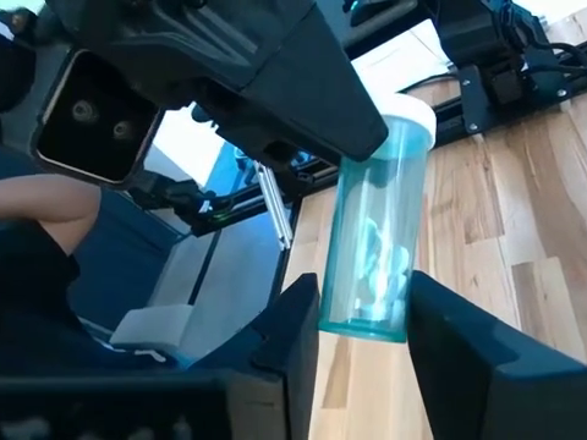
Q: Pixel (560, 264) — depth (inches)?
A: Somewhere near 13.9 in.
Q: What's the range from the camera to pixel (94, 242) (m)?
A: Roughly 2.453 m.
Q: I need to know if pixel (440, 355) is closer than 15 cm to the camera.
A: yes
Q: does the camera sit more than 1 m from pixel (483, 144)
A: no
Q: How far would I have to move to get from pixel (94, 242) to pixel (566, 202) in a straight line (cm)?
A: Estimated: 253.7 cm.
